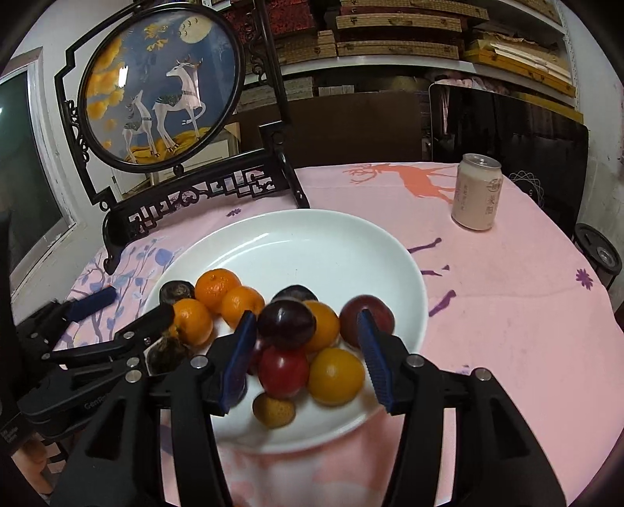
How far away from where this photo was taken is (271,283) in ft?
0.780

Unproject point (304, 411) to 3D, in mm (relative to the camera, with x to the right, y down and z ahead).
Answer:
(-3, 103, 134)

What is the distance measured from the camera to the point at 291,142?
1003mm

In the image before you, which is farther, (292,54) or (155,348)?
(292,54)

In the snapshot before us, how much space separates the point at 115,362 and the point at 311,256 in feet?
0.681

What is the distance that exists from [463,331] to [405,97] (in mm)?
963

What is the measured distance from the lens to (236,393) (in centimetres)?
7.8

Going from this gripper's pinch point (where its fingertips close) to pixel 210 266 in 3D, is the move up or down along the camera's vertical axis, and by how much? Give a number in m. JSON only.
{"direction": "up", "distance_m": 0.022}

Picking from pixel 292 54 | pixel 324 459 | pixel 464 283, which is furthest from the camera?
pixel 292 54

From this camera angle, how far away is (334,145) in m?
0.970

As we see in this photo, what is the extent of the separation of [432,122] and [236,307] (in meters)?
0.960

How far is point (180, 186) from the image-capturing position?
355 millimetres

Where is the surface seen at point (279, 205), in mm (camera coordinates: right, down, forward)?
(-49, -81, 385)

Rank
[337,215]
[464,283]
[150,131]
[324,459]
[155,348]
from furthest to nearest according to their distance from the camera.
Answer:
[150,131], [337,215], [464,283], [155,348], [324,459]

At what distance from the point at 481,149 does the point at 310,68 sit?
0.798 metres

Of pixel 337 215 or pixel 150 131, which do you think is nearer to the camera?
pixel 337 215

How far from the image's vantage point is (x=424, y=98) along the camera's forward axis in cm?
74.1

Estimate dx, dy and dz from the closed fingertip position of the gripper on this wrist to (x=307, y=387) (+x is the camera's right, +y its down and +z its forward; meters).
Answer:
(-0.002, 0.044, 0.000)

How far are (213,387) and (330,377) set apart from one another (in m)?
0.076

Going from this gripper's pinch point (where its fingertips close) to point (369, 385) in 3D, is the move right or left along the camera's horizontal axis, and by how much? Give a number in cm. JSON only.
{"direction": "right", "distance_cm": 3.8}

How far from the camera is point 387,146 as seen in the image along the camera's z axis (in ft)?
2.978

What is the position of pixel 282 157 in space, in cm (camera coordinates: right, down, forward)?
(-4.1, -15.2, 35.4)

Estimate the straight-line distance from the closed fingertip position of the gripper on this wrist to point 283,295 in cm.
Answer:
6.3

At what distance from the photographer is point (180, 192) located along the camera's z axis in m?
0.366

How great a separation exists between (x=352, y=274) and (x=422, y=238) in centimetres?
10.5

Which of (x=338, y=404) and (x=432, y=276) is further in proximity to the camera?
(x=432, y=276)

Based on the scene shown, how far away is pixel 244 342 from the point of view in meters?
0.097
